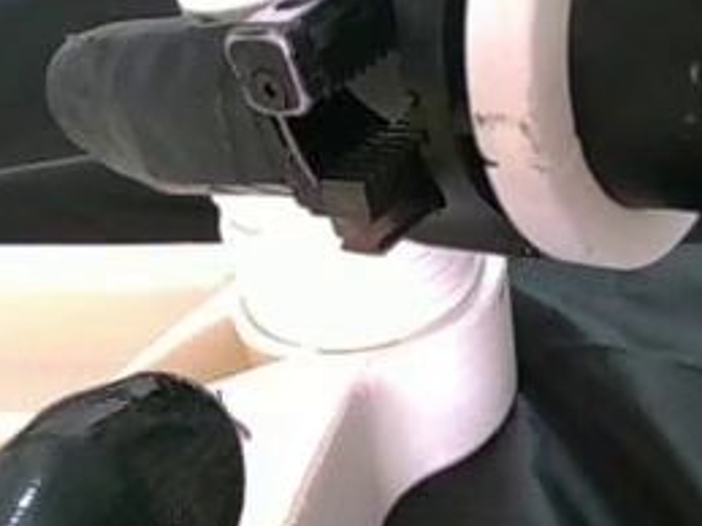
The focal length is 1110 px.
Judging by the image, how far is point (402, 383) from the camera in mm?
258

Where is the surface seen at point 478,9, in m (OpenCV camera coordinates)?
(0.015, -0.029, 0.129)

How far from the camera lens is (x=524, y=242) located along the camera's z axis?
0.152 metres

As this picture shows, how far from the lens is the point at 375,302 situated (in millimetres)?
247

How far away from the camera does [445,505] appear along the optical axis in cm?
27.1

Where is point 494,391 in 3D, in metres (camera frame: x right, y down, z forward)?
(0.036, 0.033, 0.276)

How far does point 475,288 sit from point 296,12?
13.2 cm

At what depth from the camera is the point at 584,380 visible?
0.989 ft

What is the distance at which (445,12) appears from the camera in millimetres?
134

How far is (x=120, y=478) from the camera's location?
0.078m

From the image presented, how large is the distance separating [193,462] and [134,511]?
10mm

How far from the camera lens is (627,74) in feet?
0.399

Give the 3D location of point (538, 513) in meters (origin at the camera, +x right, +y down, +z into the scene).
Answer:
(0.046, 0.061, 0.263)

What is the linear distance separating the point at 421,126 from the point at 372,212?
0.013 m

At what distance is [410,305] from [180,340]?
63 mm

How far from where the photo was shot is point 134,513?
78 mm

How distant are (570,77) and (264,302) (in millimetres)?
139

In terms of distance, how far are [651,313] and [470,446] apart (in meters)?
0.083
